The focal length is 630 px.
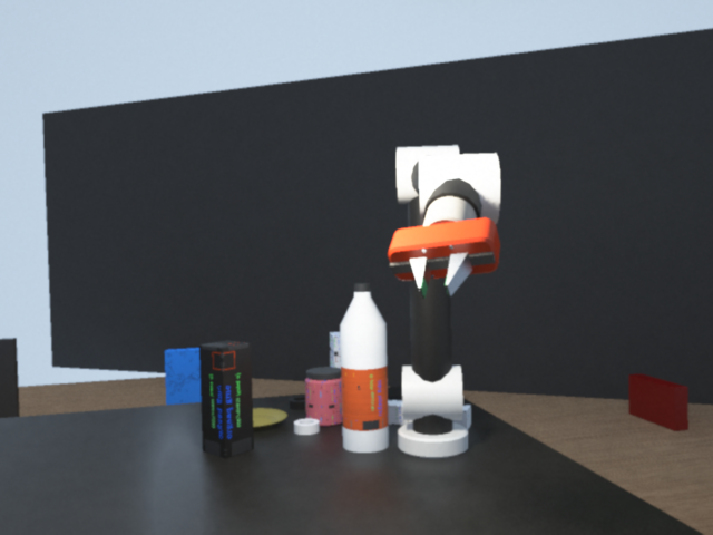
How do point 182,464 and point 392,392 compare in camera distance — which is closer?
point 182,464

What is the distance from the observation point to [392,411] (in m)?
1.338

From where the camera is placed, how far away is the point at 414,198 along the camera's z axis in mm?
1109

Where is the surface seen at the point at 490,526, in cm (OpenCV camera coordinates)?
(18.1, 34.9, 84.1)

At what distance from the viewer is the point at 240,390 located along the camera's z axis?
3.852 feet

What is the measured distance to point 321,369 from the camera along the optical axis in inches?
54.19

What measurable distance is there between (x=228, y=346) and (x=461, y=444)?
46.2 centimetres

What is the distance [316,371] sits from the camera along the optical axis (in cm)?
135.3

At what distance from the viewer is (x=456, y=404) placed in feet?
3.690

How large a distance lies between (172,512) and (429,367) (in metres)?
0.487

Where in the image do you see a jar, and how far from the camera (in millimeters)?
(324, 396), 1327 millimeters

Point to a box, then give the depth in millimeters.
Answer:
(226, 398), 1151 millimeters

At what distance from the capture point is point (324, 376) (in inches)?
52.31

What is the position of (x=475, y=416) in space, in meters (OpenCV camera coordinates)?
(0.263, 0.330, 1.388)

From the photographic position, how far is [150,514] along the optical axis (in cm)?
91.4

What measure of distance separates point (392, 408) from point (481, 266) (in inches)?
25.97

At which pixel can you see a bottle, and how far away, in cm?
(364, 375), 115.7 cm

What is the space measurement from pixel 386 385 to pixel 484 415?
12.95 inches

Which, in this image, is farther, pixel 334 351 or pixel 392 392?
pixel 392 392

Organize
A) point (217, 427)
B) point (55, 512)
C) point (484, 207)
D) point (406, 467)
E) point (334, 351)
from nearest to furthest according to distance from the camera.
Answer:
point (484, 207)
point (55, 512)
point (406, 467)
point (217, 427)
point (334, 351)
